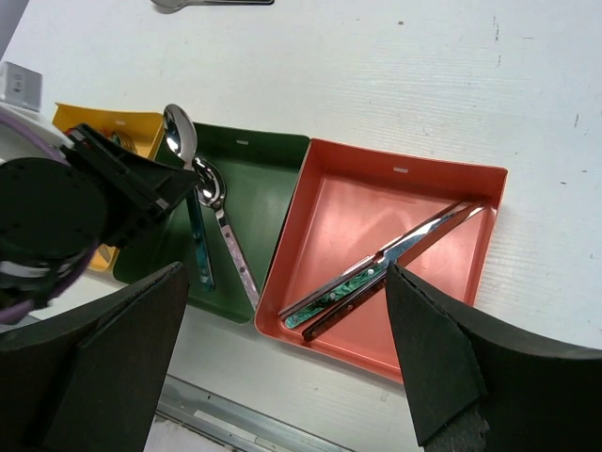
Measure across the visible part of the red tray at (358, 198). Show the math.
True size ≈ 19.0 cm
Edge pixels: (286, 223), (478, 283)
Size in the image = √((478 - 286)² + (283 - 223)²) = 201 px
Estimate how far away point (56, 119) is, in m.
0.498
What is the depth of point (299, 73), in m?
0.475
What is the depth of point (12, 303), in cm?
22.1
